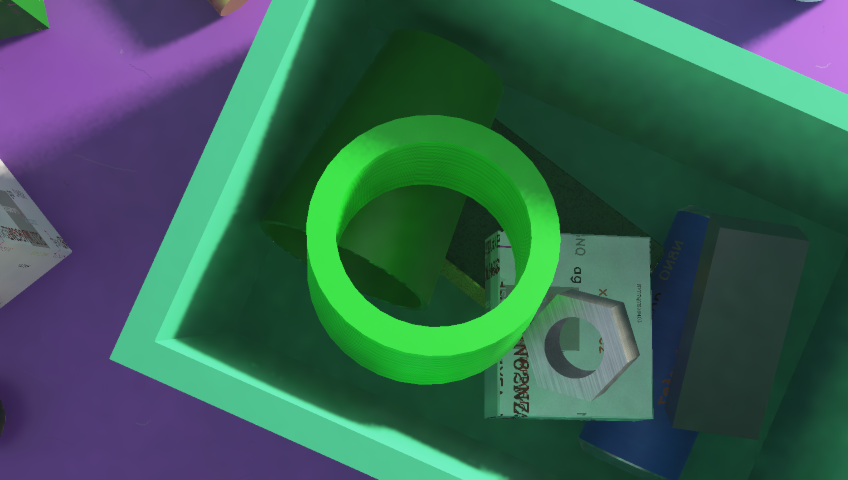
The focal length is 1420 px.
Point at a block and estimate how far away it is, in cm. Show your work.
Pixel: (735, 326)
Edge pixels: (711, 432), (761, 221)
Apparent size = sqrt((761 - 711)^2 + (432 - 221)^2) = 217 px
Actual size: about 10.2 cm
Depth = focal length * actual size / apparent size = 1420 * 10.2 / 217 = 66.7 cm
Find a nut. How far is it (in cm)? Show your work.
Pixel: (551, 355)
Edge pixels: (564, 292), (597, 396)
Apparent size = sqrt((597 - 564)^2 + (396 - 292)^2) = 109 px
Actual size: about 4.3 cm
Depth = focal length * actual size / apparent size = 1420 * 4.3 / 109 = 56.0 cm
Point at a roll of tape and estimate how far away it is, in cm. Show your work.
Pixel: (457, 169)
Edge pixels: (434, 115), (434, 383)
Apparent size = 383 - 115 = 268 px
Actual size: about 10.7 cm
Depth = focal length * actual size / apparent size = 1420 * 10.7 / 268 = 56.7 cm
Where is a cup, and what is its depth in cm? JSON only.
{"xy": [400, 214], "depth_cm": 60.6}
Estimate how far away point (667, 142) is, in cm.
70.4
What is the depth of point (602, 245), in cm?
64.3
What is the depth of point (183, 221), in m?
0.53
